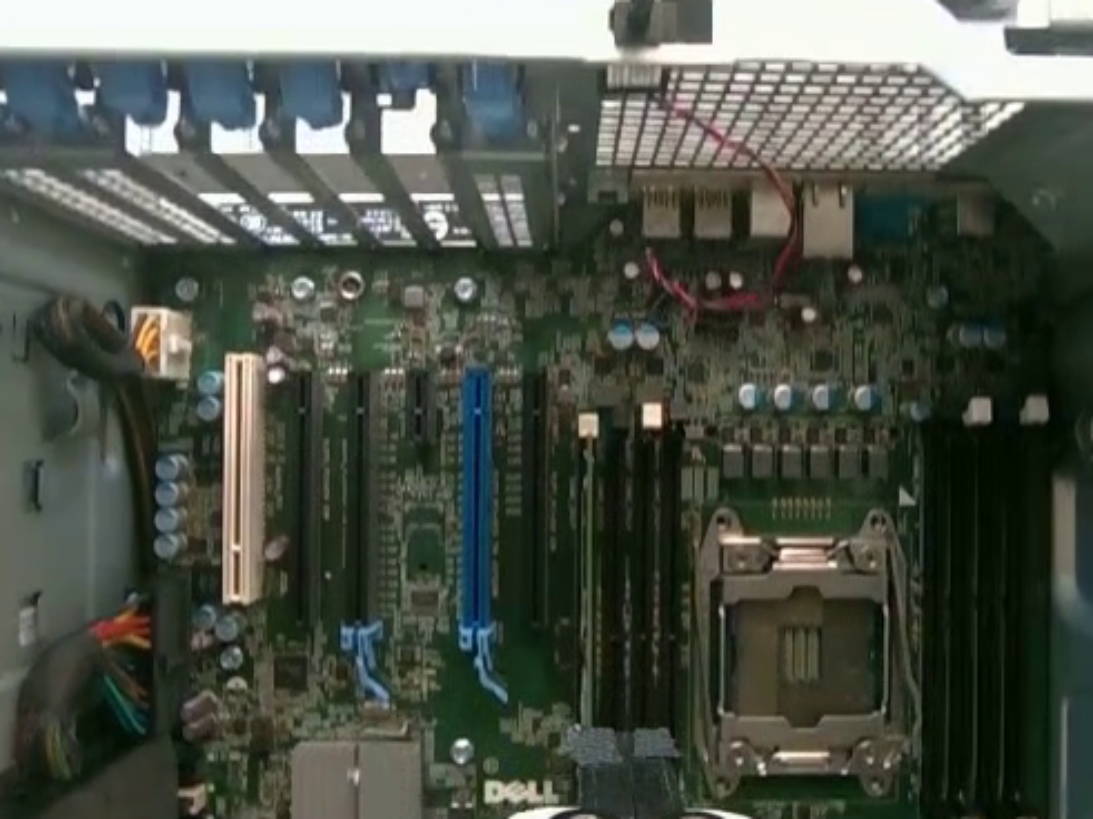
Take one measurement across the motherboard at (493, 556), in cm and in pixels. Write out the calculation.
Real size ≈ 27.9 cm
Edge pixels: (184, 582), (951, 519)
Size in pixels = √((951 - 184)² + (582 - 519)²) = 770 px
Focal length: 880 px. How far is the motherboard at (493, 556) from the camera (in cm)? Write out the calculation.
Distance from the camera = focal length × real size / size in pixels = 880 × 27.9 / 770 = 31.9 cm
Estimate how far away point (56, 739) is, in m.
0.246
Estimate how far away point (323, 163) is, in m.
0.221
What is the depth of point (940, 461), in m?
0.318
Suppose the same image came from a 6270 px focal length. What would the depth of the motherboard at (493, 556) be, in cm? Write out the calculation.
Distance from the camera = focal length × real size / size in pixels = 6270 × 27.9 / 770 = 227.2 cm
